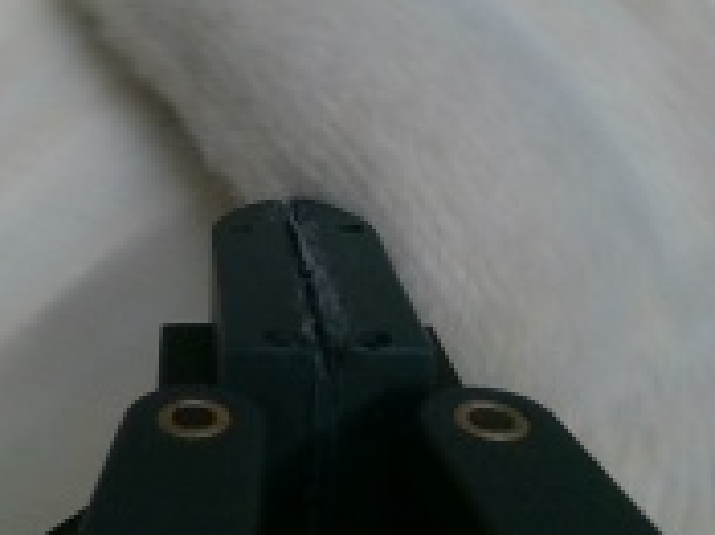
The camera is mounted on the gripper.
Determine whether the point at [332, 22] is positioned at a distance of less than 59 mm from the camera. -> No.
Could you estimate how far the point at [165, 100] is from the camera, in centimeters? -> I'd estimate 11.8 cm.
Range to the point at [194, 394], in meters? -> The depth is 0.074 m.
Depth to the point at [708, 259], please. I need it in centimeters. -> Roughly 12.9 cm from the viewpoint.
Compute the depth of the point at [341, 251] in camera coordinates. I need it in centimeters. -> The point at [341, 251] sits about 9.4 cm away.
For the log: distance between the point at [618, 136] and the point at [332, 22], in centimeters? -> Close to 4.5 cm.
